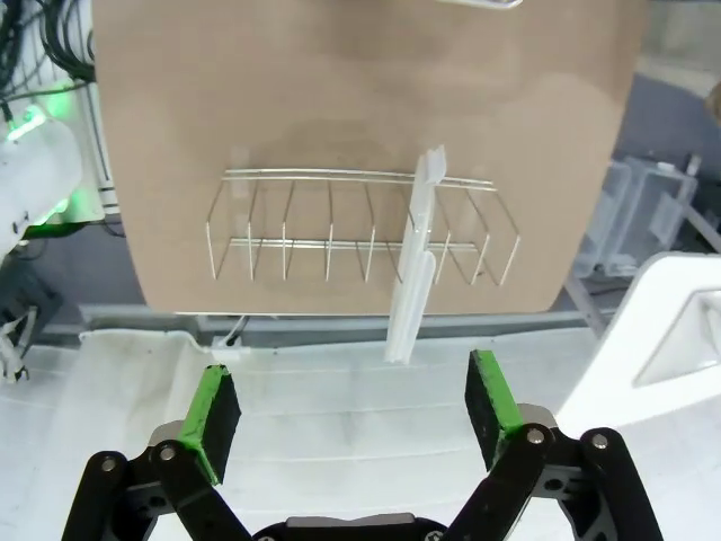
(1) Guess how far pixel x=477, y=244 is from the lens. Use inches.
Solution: 19.9 inches, roughly.
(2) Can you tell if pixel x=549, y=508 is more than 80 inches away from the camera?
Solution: No.
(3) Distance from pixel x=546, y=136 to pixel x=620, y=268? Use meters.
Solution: approx 1.582 meters
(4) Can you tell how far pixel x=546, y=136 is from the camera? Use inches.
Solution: The depth is 16.5 inches.
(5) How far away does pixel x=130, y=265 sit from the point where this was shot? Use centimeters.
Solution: About 153.0 centimeters.
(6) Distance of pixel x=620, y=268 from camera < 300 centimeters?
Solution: Yes.
